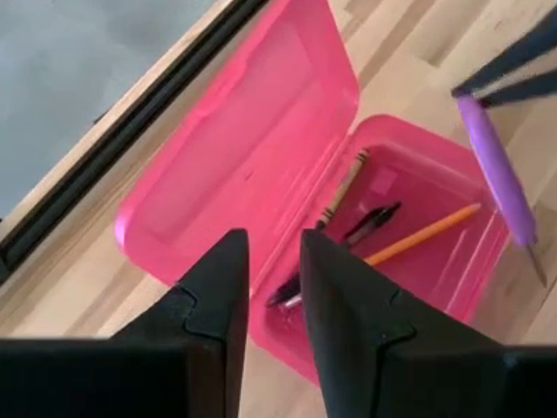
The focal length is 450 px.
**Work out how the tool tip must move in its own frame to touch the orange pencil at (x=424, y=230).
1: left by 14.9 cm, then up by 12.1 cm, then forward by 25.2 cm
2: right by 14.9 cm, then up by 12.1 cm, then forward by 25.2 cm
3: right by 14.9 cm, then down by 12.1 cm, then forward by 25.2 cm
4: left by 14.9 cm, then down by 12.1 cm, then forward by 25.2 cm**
3

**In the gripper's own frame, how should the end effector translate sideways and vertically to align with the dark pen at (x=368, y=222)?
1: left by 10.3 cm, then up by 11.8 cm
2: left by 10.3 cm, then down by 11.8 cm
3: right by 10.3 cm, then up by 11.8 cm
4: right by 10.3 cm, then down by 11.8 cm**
4

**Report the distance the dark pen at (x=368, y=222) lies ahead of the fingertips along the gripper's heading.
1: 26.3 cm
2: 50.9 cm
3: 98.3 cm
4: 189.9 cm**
1

